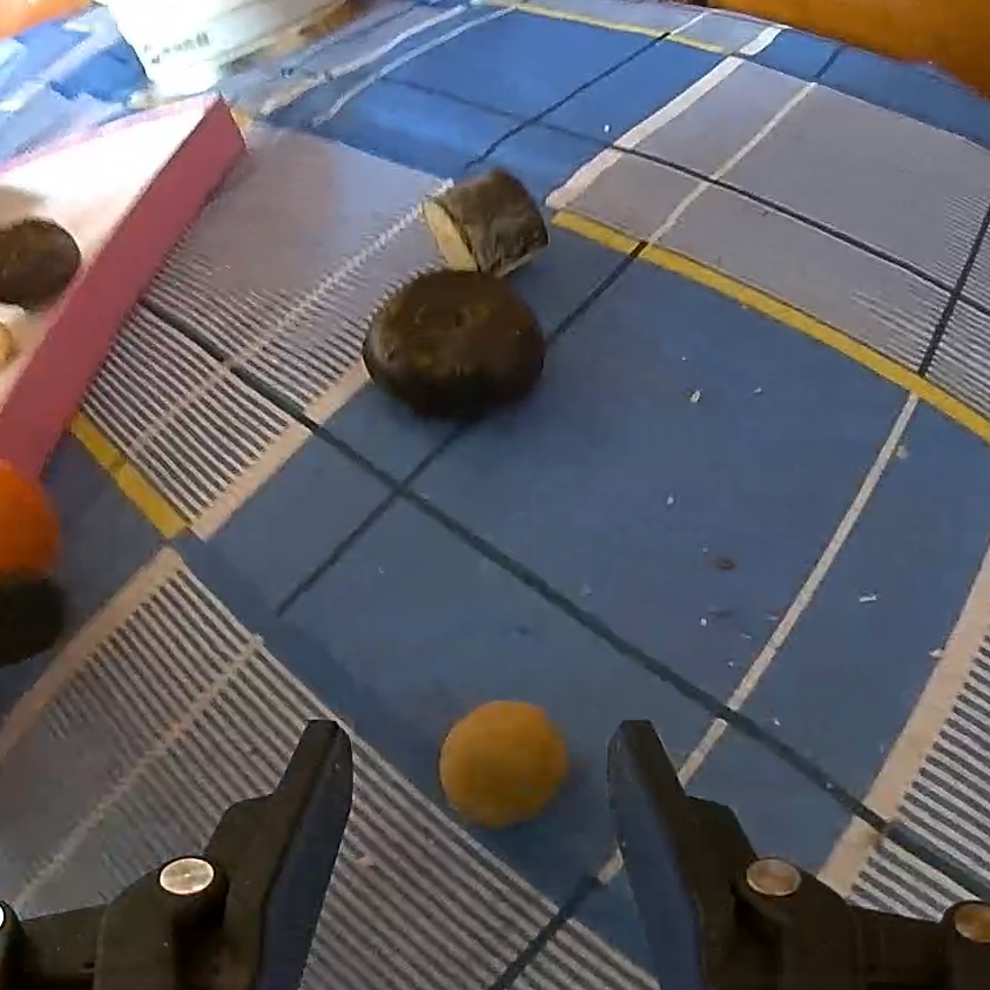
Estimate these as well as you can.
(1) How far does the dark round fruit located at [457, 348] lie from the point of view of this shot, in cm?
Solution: 17.4
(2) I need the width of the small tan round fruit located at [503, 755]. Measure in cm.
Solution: 2.4
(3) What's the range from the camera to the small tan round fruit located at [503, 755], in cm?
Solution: 12.7
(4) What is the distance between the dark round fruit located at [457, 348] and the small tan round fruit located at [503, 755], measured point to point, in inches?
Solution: 3.9
